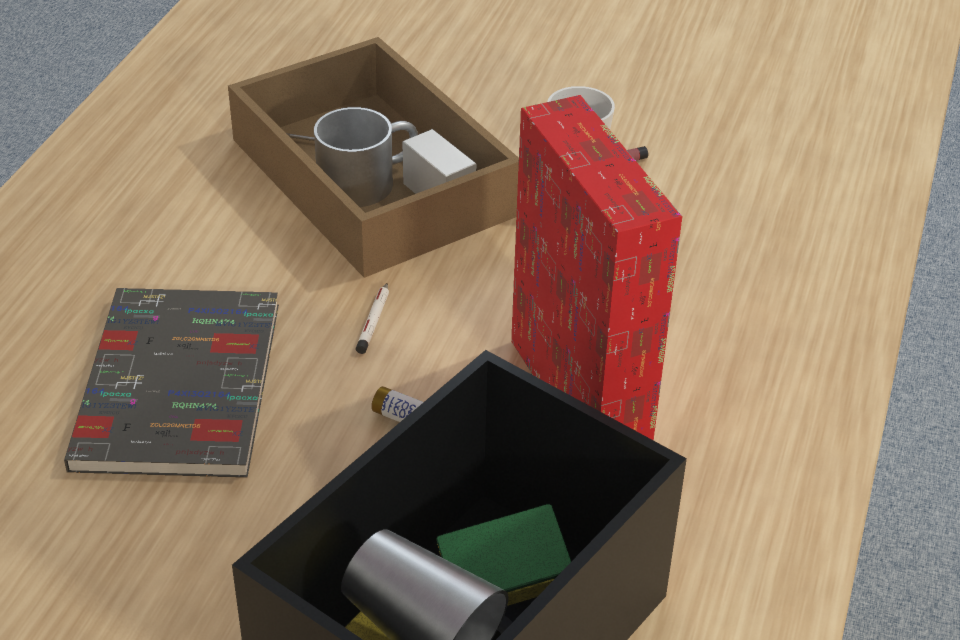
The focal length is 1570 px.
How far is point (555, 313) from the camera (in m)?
1.45
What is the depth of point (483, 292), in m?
1.64
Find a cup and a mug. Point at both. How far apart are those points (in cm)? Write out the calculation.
Cup: at (420, 593), depth: about 114.4 cm
Mug: at (359, 166), depth: about 170.8 cm
Offset across the image: about 37.6 cm
Depth offset = 170.8 - 114.4 = 56.4 cm
Straight-line distance = sqrt(offset across the image^2 + depth offset^2) = sqrt(37.6^2 + 56.4^2) = 67.8 cm
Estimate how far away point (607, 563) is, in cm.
118.7
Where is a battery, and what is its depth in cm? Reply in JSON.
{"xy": [393, 404], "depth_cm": 148.1}
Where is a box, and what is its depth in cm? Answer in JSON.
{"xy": [591, 264], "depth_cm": 133.5}
